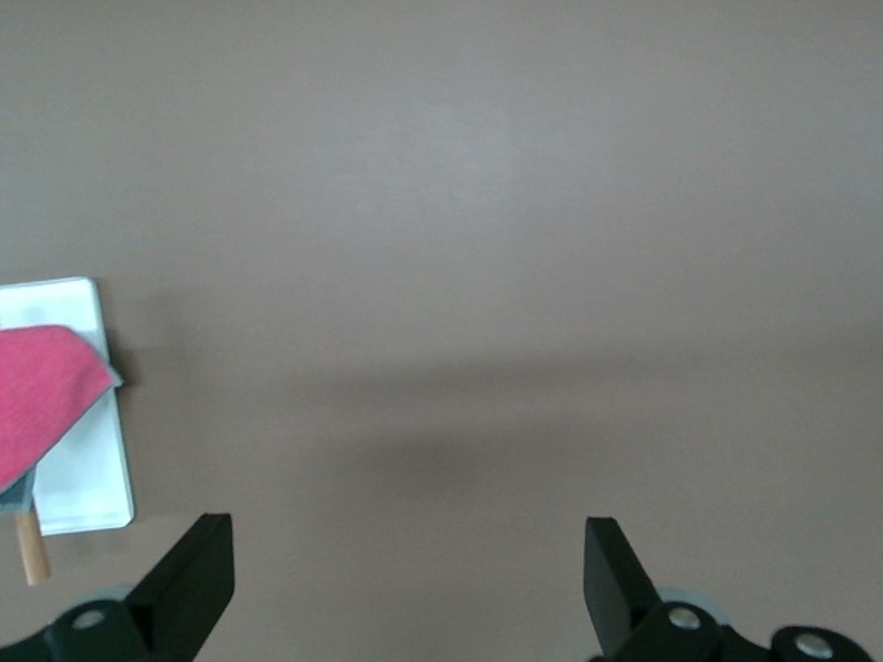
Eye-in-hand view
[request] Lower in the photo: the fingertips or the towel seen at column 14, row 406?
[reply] the fingertips
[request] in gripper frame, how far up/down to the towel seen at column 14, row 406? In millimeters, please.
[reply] down: 46 millimeters
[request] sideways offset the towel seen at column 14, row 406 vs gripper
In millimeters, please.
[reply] left: 328 millimeters
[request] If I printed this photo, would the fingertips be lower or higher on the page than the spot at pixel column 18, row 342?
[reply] lower
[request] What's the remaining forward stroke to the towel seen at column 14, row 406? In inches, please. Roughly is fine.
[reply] 11 inches
